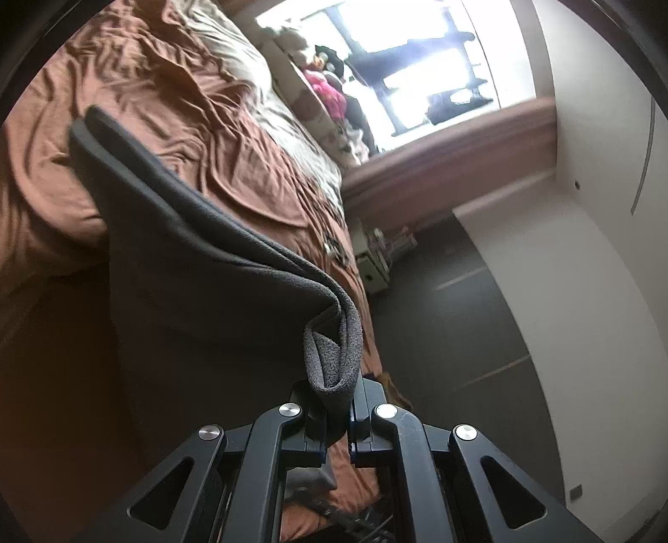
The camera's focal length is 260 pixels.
How far back from the lens is pixel (246,75)?
A) 0.4 m B) 0.6 m
Answer:
B
Along the viewing direction, how far away is pixel (473,131)?
A) 1.3 m B) 0.7 m
Answer:
A
Range to pixel (404,324)?
A) 1.7 m B) 3.2 m
Answer:
A
